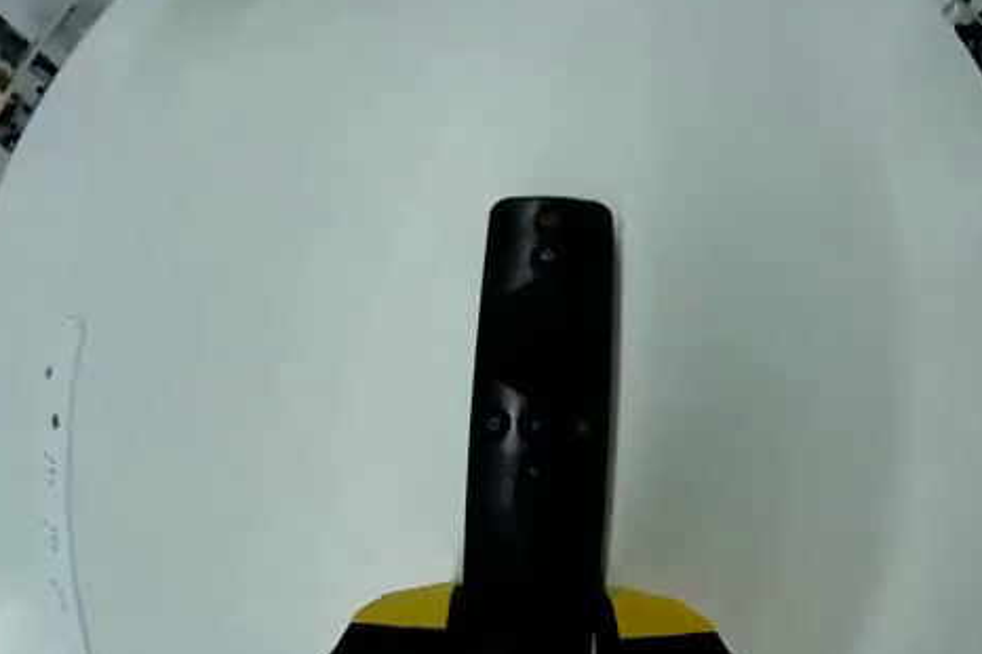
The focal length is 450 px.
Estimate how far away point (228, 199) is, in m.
0.151
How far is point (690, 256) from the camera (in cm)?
13.7
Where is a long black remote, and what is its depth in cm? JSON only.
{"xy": [538, 488], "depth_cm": 10.9}
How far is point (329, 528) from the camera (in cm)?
12.9
